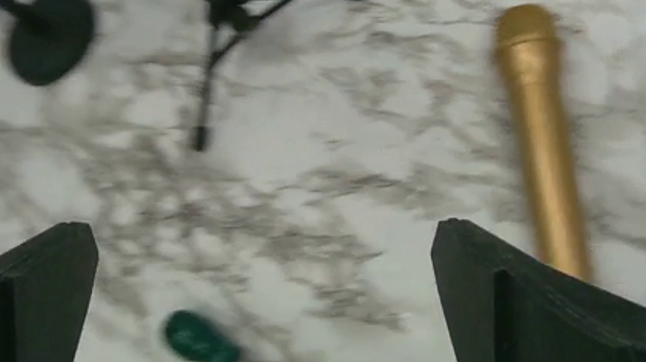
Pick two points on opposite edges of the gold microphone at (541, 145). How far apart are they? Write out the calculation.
True size ~ 3.3 cm
Edge pixels: (519, 148), (572, 141)
Size in pixels = sqrt((572 - 519)**2 + (148 - 141)**2) = 53 px
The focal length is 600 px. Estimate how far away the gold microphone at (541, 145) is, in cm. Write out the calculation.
Distance = focal length * true size / size in pixels = 600 * 3.3 / 53 = 37.4 cm
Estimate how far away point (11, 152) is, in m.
0.593
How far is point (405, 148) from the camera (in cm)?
45.5
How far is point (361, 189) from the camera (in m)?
0.456
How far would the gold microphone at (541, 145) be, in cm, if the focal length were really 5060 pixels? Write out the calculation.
Distance = focal length * true size / size in pixels = 5060 * 3.3 / 53 = 315.1 cm
